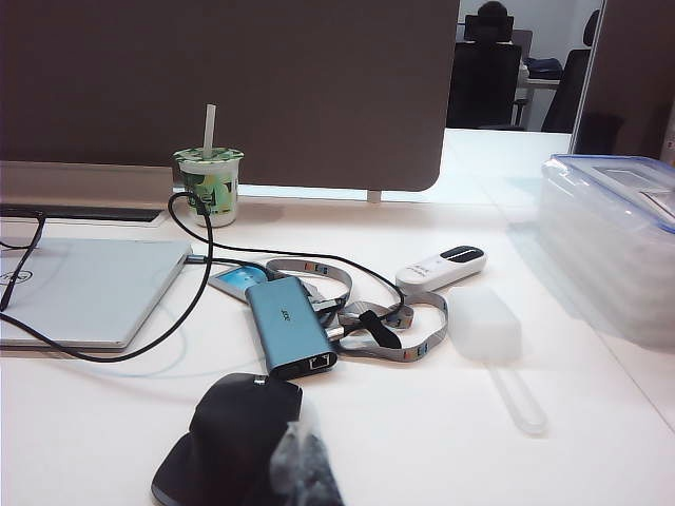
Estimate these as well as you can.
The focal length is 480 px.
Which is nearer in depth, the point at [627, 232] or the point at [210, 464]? That's the point at [210, 464].
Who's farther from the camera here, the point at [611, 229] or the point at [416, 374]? That's the point at [611, 229].
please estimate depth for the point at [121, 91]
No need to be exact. Estimated at 72 centimeters.
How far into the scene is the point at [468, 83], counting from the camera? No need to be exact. Around 330 centimeters.
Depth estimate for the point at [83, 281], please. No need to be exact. About 48 centimeters.
